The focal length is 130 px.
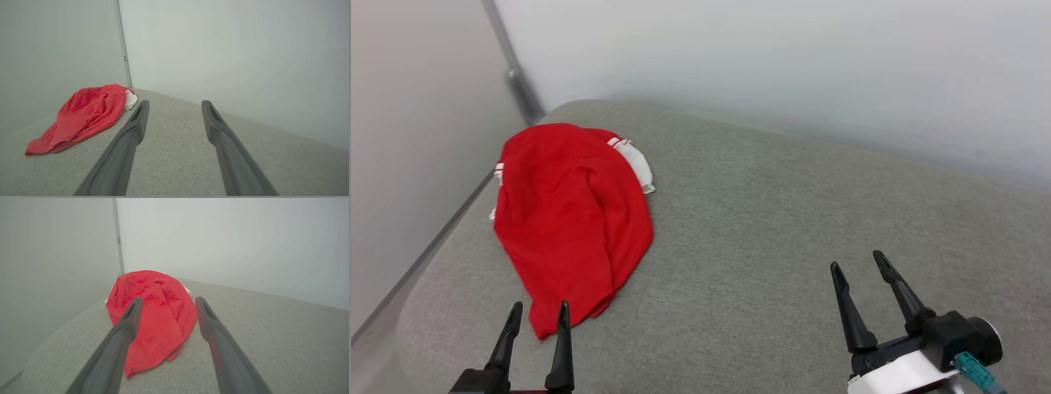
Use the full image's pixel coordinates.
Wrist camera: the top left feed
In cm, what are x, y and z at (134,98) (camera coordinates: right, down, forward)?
(-15.0, 0.7, 50.0)

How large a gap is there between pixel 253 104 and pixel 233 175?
1.875 feet

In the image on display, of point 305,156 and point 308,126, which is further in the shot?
point 308,126

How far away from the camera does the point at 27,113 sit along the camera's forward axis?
600mm

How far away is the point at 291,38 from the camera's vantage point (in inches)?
16.18

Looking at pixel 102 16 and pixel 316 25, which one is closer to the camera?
pixel 316 25

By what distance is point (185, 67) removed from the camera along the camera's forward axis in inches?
27.07

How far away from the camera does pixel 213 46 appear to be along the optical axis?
56.7 cm

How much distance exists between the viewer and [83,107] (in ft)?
1.536

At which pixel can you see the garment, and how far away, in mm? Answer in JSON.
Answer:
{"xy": [87, 114], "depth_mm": 390}

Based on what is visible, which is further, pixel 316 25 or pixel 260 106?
pixel 260 106

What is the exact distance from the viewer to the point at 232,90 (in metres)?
0.579

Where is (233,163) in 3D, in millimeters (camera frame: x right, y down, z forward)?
(28, 32, 62)

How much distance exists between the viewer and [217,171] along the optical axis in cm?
23.6

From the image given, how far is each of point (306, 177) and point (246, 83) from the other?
0.377 metres

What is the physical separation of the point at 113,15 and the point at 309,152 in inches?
41.57

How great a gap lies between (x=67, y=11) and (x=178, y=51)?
0.581m

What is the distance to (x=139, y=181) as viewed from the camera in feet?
0.735
